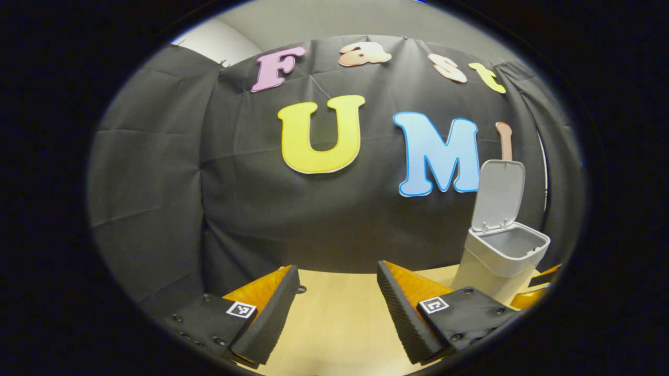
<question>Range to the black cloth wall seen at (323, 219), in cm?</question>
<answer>62.6 cm from the camera.</answer>
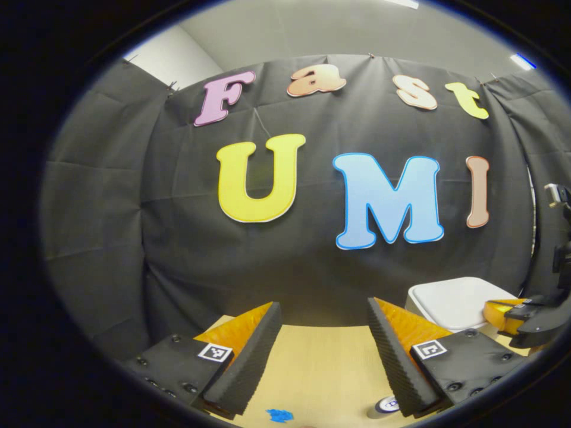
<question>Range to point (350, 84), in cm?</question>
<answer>61.5 cm from the camera.</answer>
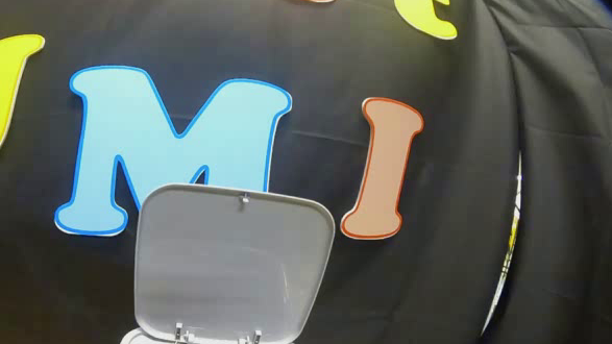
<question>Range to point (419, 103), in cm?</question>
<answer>65.7 cm from the camera.</answer>
